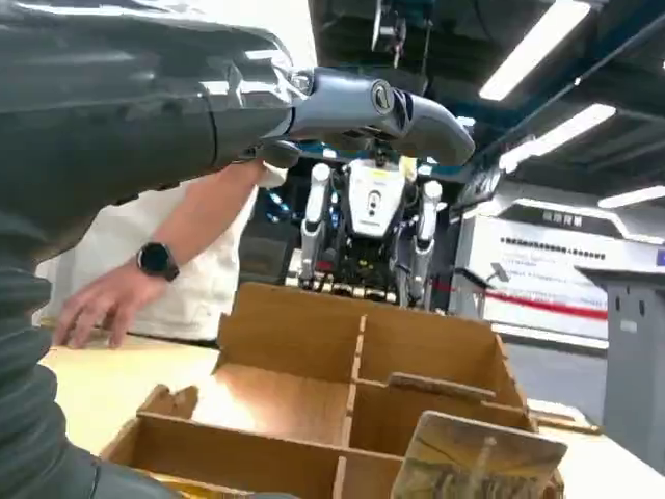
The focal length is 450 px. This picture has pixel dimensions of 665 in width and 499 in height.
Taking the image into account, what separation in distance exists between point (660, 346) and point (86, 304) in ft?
4.533

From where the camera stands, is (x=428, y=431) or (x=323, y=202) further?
(x=323, y=202)

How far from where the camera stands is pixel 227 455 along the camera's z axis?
208 millimetres

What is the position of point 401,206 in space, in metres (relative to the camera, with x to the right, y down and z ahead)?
(0.326, -0.202, 2.116)

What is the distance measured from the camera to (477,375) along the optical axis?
1.055 feet

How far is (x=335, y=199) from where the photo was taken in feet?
7.156

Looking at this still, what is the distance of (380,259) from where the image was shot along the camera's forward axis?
7.254ft

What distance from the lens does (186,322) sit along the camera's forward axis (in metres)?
0.776

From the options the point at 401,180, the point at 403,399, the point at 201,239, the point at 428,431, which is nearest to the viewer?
the point at 428,431

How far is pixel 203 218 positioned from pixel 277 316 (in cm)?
40.8

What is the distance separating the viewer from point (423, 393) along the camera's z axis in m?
0.251

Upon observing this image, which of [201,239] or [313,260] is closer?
[201,239]

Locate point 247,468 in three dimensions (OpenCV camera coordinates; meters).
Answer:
(-0.039, 0.101, 0.208)

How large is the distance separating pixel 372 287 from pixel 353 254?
0.620ft

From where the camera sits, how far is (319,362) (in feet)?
1.071

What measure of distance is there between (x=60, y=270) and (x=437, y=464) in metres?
0.723

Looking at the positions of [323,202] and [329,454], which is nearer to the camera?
[329,454]

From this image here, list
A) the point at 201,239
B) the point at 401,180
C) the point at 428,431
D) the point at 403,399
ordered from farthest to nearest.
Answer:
the point at 401,180, the point at 201,239, the point at 403,399, the point at 428,431

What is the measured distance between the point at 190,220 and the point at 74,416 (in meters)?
0.357

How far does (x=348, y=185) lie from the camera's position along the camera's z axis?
6.930ft

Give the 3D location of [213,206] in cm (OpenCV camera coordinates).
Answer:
(-18.1, -6.6, 69.5)

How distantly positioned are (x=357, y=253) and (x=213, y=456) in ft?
6.552

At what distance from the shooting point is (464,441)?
16.3 centimetres
